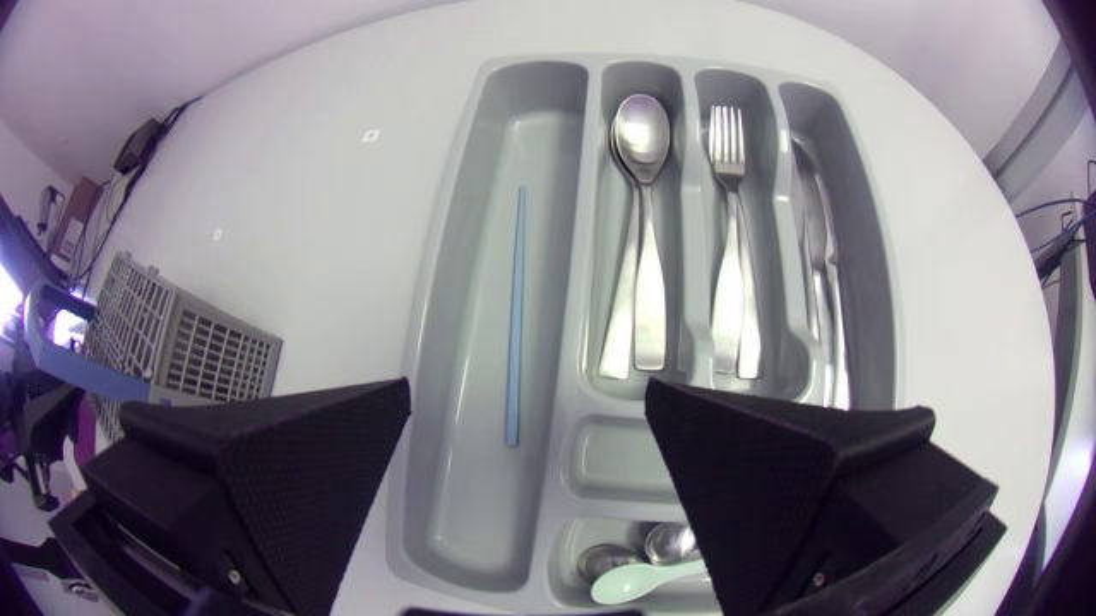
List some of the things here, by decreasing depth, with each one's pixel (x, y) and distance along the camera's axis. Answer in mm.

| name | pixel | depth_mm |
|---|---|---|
| silver spoon | [641, 129] | 252 |
| silver knife | [798, 209] | 223 |
| silver spoon | [615, 361] | 221 |
| silver fork | [735, 317] | 212 |
| gray cutlery tray | [473, 517] | 203 |
| silver spoon | [595, 562] | 177 |
| silver spoon | [670, 541] | 168 |
| light green spoon | [625, 582] | 155 |

